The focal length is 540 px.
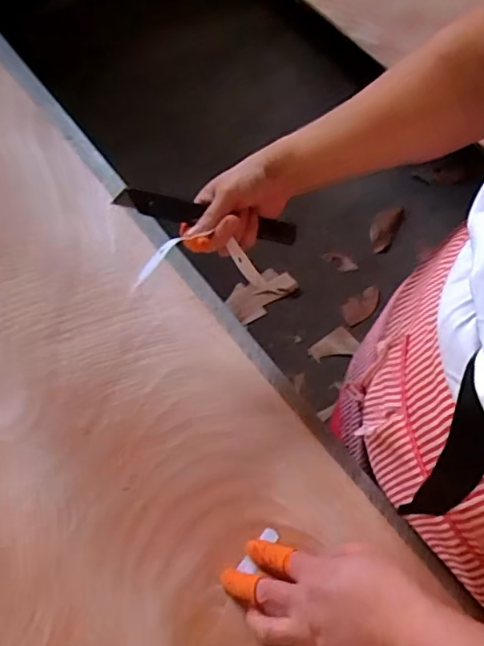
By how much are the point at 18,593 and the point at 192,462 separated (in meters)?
0.174

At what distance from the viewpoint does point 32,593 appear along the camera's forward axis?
0.457m

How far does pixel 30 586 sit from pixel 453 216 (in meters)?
1.352

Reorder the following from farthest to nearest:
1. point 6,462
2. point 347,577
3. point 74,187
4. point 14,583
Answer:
point 74,187, point 6,462, point 14,583, point 347,577

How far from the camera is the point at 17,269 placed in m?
0.643

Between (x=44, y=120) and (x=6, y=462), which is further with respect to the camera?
(x=44, y=120)

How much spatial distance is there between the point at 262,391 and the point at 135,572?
202 millimetres

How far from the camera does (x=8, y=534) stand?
48.0 cm

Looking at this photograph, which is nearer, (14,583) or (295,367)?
(14,583)

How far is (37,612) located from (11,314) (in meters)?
0.300

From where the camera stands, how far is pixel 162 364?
574 mm

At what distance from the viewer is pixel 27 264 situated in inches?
25.43

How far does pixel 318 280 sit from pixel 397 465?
39.87 inches

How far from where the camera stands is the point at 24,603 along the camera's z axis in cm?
45.4

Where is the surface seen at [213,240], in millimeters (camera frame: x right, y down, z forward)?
(-26, -75, 494)

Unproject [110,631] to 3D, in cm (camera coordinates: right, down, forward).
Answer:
(-10.3, 24.3, 44.2)

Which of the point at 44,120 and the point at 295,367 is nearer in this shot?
the point at 44,120

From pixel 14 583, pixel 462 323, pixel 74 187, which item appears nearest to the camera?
pixel 462 323

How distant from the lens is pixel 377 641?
36.8 cm

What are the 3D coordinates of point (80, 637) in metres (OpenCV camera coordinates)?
(-0.126, 0.246, 0.440)

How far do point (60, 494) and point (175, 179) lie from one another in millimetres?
1693

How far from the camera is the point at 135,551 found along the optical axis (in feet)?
1.557

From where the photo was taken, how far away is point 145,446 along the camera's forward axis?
529 mm
